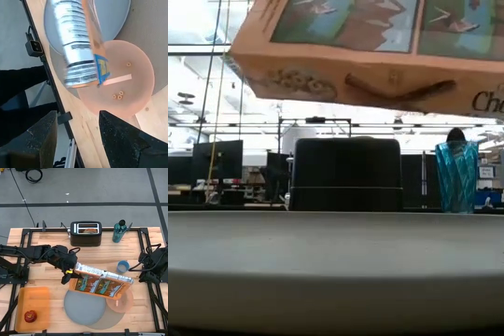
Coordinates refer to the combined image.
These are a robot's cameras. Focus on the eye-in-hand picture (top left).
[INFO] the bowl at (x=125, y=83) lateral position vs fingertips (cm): right: 12.9
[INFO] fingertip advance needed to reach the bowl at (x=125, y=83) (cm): 24.9
